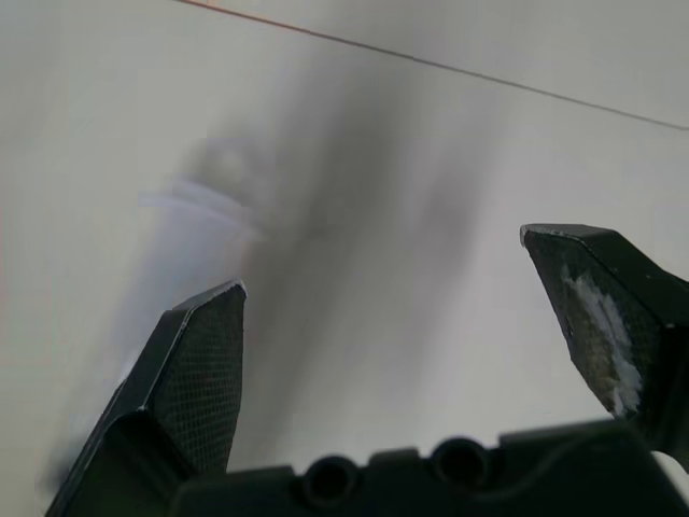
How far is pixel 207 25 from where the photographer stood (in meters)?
0.22

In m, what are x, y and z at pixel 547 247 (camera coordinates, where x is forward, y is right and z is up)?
(0.090, 0.045, 0.002)

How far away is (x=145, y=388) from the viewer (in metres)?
0.06

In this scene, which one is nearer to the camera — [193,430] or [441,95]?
[193,430]

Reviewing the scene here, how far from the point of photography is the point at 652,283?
6.4cm

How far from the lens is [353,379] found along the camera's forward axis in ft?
0.58

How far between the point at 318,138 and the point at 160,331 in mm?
152

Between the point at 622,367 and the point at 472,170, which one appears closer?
the point at 622,367

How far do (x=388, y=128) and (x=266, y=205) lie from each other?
7.1 centimetres

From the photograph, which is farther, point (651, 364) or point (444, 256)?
point (444, 256)

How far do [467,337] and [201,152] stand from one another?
0.484ft

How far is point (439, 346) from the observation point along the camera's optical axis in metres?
0.18

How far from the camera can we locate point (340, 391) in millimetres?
175

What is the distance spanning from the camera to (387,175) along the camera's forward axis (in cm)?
20.2

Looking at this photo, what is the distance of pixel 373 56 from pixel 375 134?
4.6 centimetres

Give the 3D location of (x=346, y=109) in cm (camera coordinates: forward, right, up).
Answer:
(21.1, 0.4, 7.4)

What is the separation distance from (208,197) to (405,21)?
0.14 metres

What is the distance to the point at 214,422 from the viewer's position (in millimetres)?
76

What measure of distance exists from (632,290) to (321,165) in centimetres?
15.7

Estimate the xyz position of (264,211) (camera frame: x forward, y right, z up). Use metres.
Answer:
(0.195, -0.034, 0.021)

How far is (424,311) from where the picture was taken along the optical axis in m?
0.18
